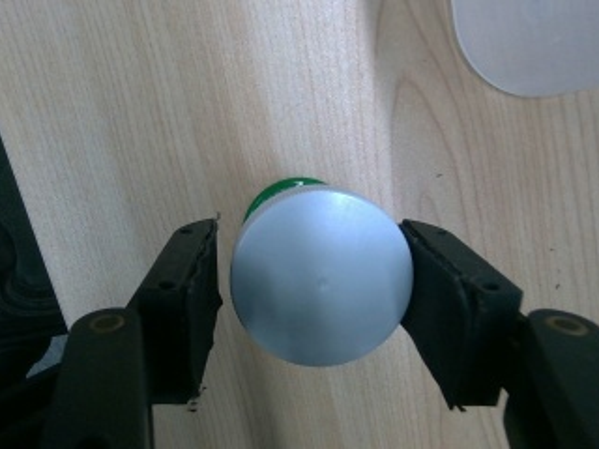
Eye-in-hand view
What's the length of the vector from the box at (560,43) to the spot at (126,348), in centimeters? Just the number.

15.5

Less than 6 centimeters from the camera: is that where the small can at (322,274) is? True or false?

false

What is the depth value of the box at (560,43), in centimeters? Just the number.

13.7

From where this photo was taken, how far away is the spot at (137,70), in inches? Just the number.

5.0

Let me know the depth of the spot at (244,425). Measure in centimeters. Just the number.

15.0

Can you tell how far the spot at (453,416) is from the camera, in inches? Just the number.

6.2

